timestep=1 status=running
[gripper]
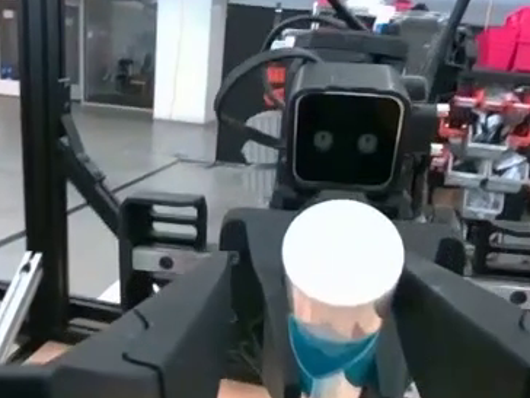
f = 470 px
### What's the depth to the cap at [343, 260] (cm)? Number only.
8.5

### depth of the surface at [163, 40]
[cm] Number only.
487.1

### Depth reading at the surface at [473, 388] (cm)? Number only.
7.1

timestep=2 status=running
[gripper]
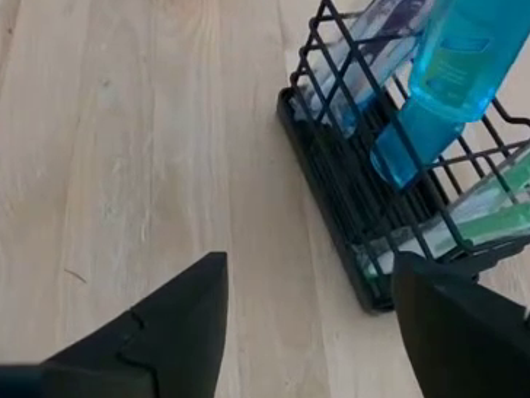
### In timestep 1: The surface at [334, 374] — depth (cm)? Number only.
10.2

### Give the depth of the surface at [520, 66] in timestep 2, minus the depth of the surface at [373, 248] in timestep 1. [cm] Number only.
30.6

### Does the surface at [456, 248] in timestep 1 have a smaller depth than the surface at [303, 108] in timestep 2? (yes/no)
yes

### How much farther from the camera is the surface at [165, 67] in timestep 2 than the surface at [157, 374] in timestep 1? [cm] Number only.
26.3

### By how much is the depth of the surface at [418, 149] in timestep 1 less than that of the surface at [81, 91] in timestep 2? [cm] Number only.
9.9

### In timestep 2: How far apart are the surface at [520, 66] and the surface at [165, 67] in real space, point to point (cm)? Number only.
29.5

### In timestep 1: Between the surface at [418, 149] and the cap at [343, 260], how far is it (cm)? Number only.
13.0

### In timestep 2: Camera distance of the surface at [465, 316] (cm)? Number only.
7.4

